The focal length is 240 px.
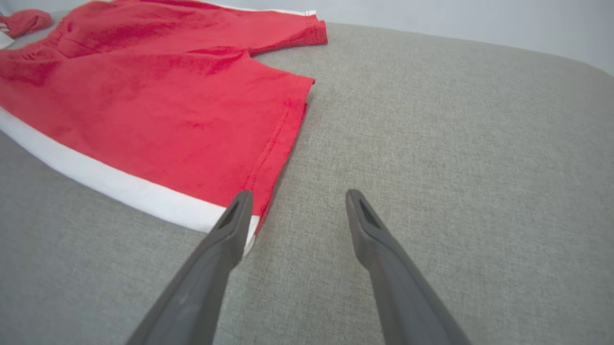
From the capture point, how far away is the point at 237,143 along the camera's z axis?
17.3 centimetres

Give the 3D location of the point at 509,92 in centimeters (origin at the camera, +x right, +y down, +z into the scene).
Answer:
(19.8, -7.7, 22.1)

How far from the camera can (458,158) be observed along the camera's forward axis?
0.17m

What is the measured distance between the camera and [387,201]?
152mm

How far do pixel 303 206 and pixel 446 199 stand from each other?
9.4cm

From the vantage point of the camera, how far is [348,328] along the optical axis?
4.71 inches

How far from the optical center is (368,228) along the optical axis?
8.3cm

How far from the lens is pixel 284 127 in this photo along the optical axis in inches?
6.86

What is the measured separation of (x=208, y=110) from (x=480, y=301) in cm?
22.3

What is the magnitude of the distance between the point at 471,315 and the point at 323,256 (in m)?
0.08

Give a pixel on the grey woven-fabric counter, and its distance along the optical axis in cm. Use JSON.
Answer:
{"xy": [456, 143], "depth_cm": 17.8}

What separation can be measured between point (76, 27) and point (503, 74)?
0.46 meters

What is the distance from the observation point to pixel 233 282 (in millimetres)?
130

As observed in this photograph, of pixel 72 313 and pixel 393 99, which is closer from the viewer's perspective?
pixel 72 313

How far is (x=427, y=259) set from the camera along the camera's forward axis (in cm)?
13.4

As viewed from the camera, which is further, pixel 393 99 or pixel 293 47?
pixel 293 47

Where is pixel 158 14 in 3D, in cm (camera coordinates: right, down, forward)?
(-17.9, -19.2, 27.6)

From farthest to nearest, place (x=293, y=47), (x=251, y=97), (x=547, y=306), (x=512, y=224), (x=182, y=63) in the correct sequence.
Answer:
(x=293, y=47), (x=182, y=63), (x=251, y=97), (x=512, y=224), (x=547, y=306)
